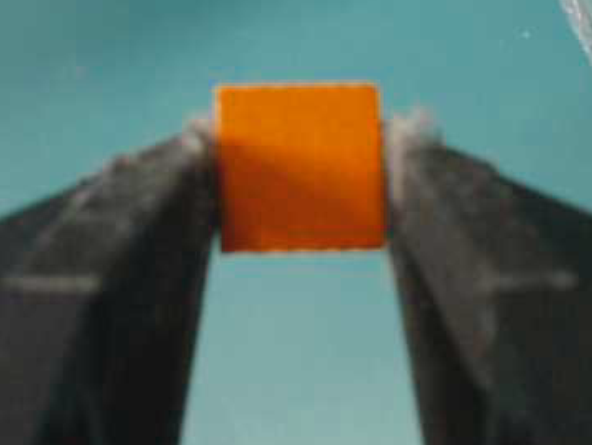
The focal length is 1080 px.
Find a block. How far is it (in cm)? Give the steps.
Position in the image: (300, 166)
Endpoints: (298, 84), (301, 249)
Span in pixels = sqrt((301 - 298)**2 + (249 - 84)**2) = 165 px
Actual span ~ 2.3 cm
Depth = focal length * actual span / span in pixels = 1080 * 2.3 / 165 = 15.1 cm
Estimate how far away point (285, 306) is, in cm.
28.4
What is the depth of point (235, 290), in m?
0.283
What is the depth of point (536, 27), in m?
0.303
